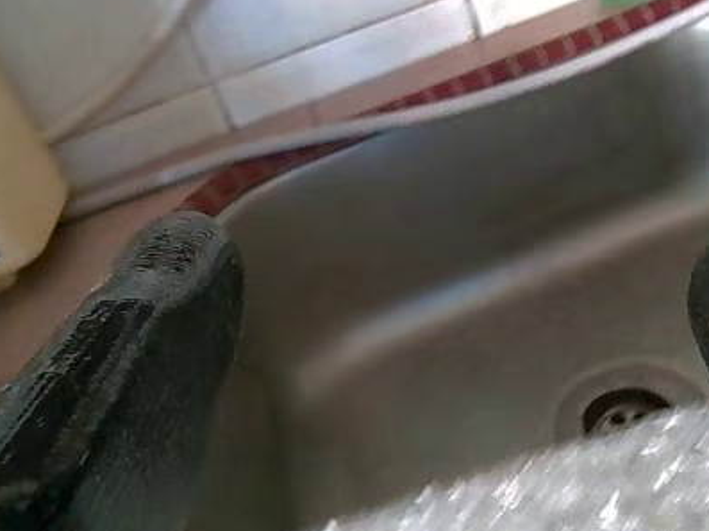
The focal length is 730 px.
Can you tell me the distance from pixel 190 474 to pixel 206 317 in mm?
18

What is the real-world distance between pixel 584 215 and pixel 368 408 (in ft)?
0.650

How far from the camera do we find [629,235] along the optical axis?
49.1 cm

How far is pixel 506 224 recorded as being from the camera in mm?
482

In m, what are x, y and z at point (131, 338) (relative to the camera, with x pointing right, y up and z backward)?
(-0.022, -0.007, -0.073)

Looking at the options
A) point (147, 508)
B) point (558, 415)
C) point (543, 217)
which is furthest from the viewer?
point (543, 217)

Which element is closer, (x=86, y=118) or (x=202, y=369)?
(x=202, y=369)

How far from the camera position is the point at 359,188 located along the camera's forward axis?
1.496ft

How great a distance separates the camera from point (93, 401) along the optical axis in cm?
6.7

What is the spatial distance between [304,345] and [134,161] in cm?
18.4

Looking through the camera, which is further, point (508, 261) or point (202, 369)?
point (508, 261)

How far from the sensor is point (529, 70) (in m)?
0.447

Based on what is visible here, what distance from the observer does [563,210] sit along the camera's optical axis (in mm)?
483

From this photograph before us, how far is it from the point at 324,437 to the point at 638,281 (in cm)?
23.1

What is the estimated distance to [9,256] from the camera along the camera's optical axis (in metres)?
0.371

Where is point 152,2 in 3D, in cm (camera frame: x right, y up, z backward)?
(-13.2, 17.3, -47.6)

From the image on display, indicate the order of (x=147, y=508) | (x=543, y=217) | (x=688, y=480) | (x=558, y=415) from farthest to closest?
(x=543, y=217)
(x=558, y=415)
(x=688, y=480)
(x=147, y=508)

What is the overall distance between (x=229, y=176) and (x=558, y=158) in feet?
0.699

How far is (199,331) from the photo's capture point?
0.086m

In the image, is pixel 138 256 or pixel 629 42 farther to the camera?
pixel 629 42

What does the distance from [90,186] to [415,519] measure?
424 millimetres

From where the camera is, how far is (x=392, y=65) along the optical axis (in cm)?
51.8

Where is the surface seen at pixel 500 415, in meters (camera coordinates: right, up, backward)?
(0.088, -0.089, -0.427)
